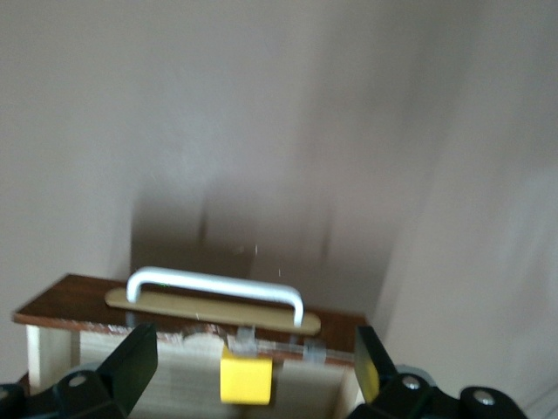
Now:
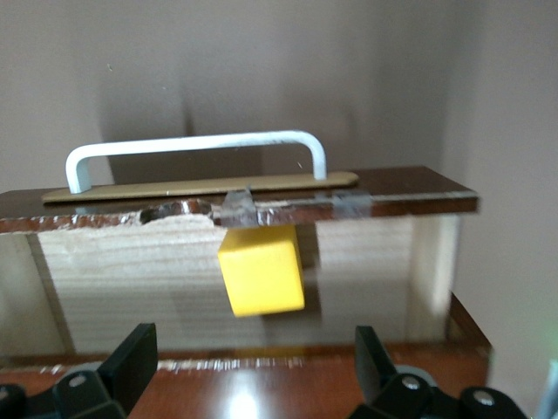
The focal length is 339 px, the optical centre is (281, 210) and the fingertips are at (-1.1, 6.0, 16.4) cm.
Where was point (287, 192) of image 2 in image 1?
[276, 333]
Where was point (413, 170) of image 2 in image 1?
[356, 321]
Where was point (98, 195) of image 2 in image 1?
[148, 308]
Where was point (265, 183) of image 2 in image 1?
[262, 320]
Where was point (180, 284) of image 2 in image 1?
[179, 361]
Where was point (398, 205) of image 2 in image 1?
[341, 360]
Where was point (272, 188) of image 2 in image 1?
[267, 327]
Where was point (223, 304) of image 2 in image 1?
[207, 381]
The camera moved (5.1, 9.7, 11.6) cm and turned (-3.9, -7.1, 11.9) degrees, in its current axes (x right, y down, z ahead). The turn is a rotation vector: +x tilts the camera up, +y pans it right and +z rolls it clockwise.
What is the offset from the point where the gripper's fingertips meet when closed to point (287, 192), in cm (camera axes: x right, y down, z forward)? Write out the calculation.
Same point in image 1: (276, 333)
Lens distortion: small
Corrected for the turn = (276, 333) rotated by (3.9, 7.1, -11.9) degrees = (340, 303)
Parallax in y = 303 - 192 = 111 px
Pixels from centre = 303 - 210 = 93 px
Depth = (focal length * move down - pixels from centre * move ahead) / parallax = (339 * 9.7 - 93 * 11.6) / 111 = (3288.3 - 1078.8) / 111 = 2209.5 / 111 = 19.9 cm
Right of the camera = (x - centre x) * depth / focal length = (287 - 281) * 19.9 / 339 = 0.4 cm
Down from the camera = (y - centre y) * depth / focal length = (192 - 210) * 19.9 / 339 = -1.1 cm
Offset = (right, down, depth) - fingertips = (0.4, -1.1, 19.9) - (-1.1, 6.0, 16.4) = (1.5, -7.1, 3.5) cm
Would the fingertips close on that exact spot? no
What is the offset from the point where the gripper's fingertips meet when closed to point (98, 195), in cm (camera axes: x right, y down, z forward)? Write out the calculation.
Same point in image 1: (148, 308)
Lens distortion: small
Corrected for the turn = (148, 308) rotated by (3.9, 7.1, -11.9) degrees = (215, 300)
Parallax in x = 215 - 98 = 117 px
Pixels from centre = 215 - 281 = -66 px
Depth = (focal length * move right - pixels from centre * move ahead) / parallax = (339 * 5.1 - (-66) * 11.6) / 117 = (1728.9 - (-765.6)) / 117 = 2494.5 / 117 = 21.3 cm
Right of the camera = (x - centre x) * depth / focal length = (98 - 281) * 21.3 / 339 = -11.5 cm
Down from the camera = (y - centre y) * depth / focal length = (195 - 210) * 21.3 / 339 = -0.9 cm
Offset = (right, down, depth) - fingertips = (-11.5, -0.9, 21.3) - (-1.1, 6.0, 16.4) = (-10.4, -6.9, 4.9) cm
Would the fingertips close on that exact spot? no
